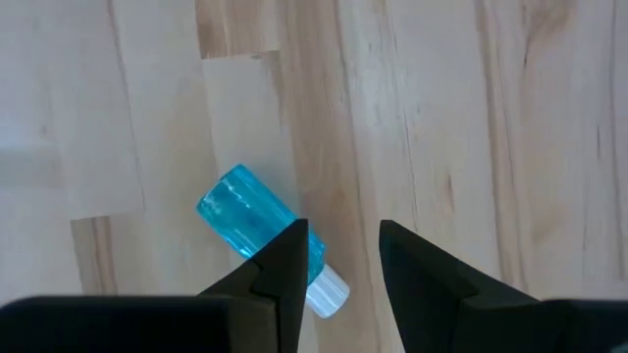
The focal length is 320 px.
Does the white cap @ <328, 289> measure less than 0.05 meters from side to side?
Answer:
Yes
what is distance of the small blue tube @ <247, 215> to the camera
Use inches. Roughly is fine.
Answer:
About 6 inches
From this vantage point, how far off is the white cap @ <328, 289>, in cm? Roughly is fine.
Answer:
About 16 centimeters
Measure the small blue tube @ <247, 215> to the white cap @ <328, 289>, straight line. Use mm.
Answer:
About 56 millimeters
